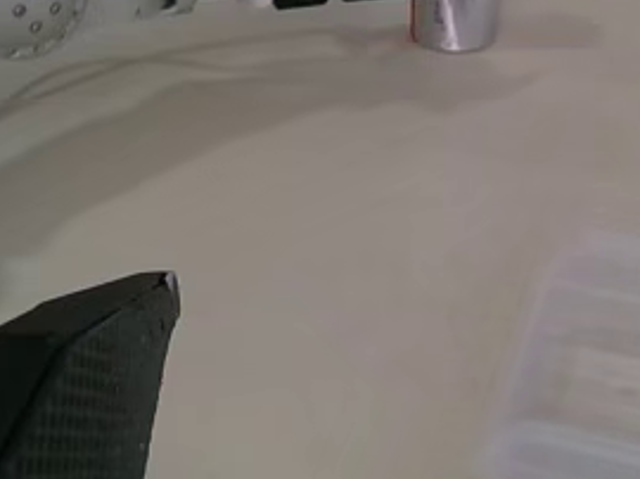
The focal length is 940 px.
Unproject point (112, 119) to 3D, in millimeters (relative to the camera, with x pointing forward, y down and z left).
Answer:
(502, -63, 106)

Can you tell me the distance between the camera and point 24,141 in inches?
19.29

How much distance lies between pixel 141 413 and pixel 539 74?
1.544ft

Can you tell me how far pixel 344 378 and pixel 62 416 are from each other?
266 millimetres

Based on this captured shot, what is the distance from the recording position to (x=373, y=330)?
35.7 centimetres

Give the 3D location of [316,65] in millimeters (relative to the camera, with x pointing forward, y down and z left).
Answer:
(546, -102, 1)

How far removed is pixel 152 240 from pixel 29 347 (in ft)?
1.116

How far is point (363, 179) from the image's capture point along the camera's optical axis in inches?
17.60

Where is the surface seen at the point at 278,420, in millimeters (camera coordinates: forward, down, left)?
(324, 61, 13)

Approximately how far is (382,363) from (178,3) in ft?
0.705

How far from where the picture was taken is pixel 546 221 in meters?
0.410

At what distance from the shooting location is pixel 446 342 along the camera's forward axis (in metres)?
0.349

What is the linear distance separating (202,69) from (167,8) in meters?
0.087

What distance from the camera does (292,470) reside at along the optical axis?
30.6cm

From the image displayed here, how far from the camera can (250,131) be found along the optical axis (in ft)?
1.601

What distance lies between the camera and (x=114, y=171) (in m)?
0.461

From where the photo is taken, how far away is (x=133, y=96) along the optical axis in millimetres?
523
